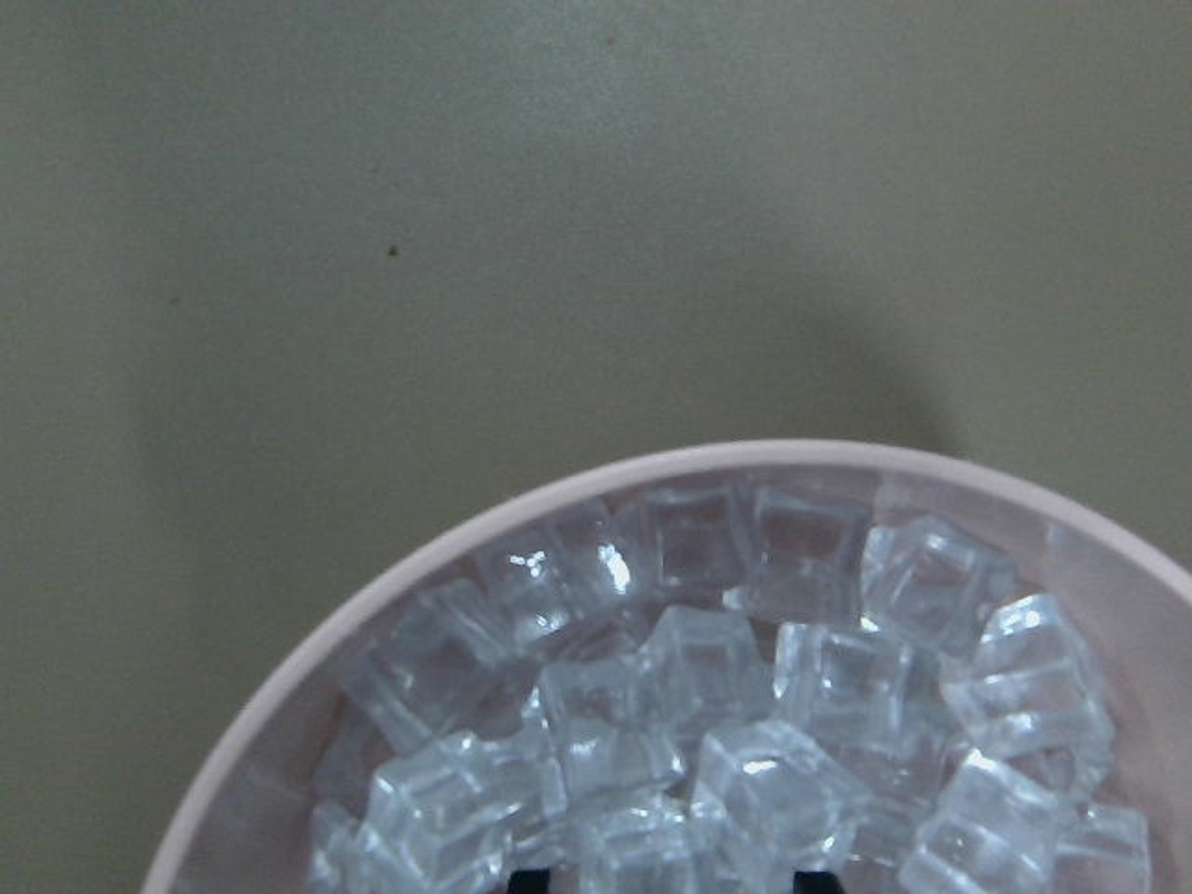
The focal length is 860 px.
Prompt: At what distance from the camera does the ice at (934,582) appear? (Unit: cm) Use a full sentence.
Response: The ice at (934,582) lies at roughly 16.6cm from the camera.

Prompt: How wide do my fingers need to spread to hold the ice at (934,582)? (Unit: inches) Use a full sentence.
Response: The real-world width of the ice at (934,582) is close to 1.0in.

